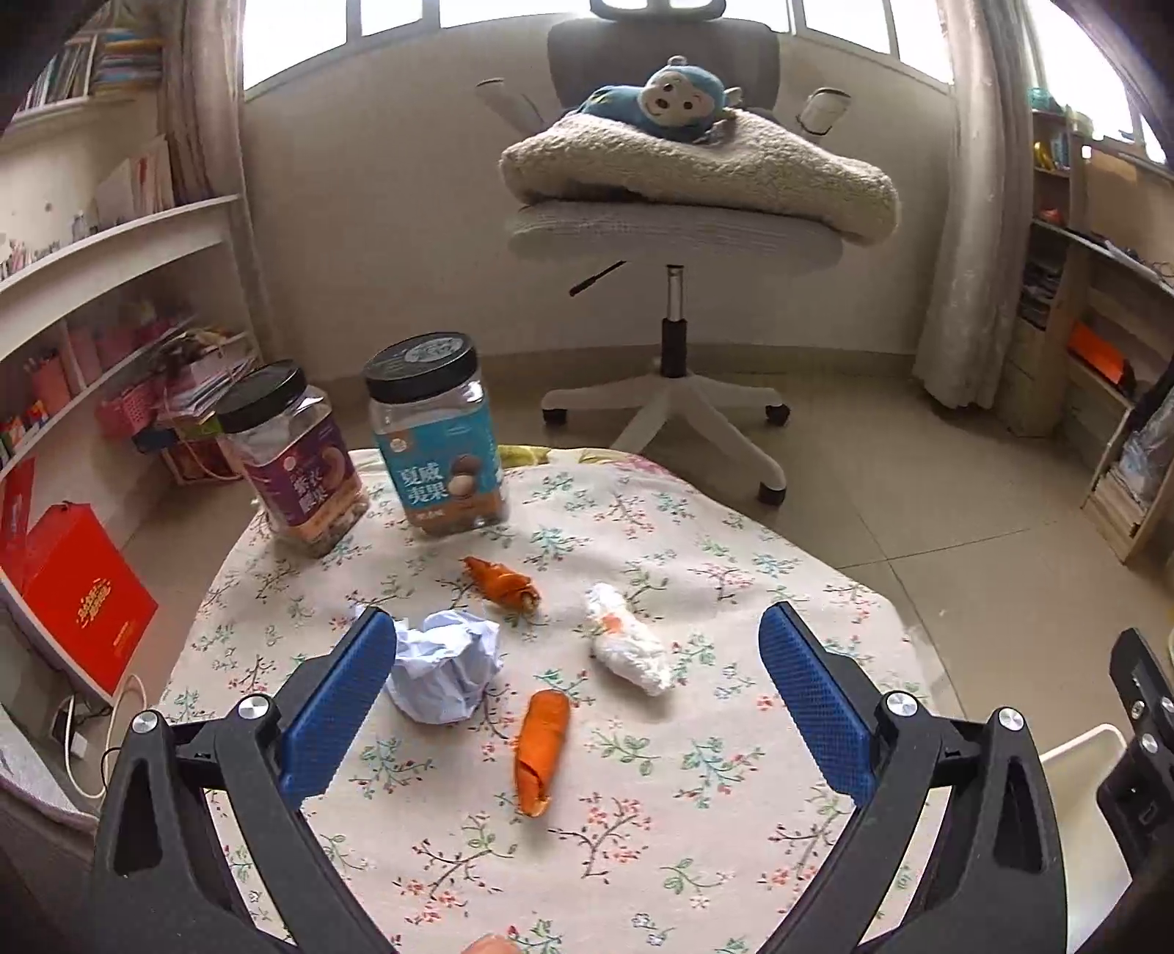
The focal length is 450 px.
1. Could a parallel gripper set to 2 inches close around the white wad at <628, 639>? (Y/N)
Y
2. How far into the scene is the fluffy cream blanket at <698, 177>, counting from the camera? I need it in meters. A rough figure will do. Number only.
0.44
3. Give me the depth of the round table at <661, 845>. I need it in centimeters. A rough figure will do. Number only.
19
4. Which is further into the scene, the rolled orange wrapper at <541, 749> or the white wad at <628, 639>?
white wad
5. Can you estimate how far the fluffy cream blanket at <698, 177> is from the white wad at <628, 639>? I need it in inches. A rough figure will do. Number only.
20
